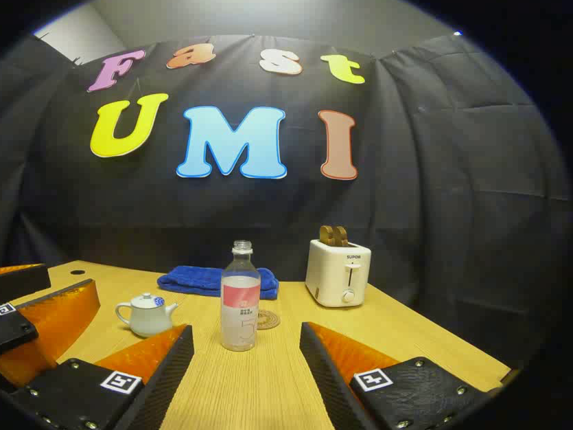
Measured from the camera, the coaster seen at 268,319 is 15.4 in away.
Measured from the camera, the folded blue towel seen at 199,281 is 19.5 in away.
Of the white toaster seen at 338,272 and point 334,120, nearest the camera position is the white toaster seen at 338,272.
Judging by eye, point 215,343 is 11.1 in from the camera.
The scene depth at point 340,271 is 18.1 in.
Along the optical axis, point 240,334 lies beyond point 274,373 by 1.7 in.
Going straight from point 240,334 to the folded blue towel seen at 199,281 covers 10.9 in.
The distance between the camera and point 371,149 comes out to 30.2 in.
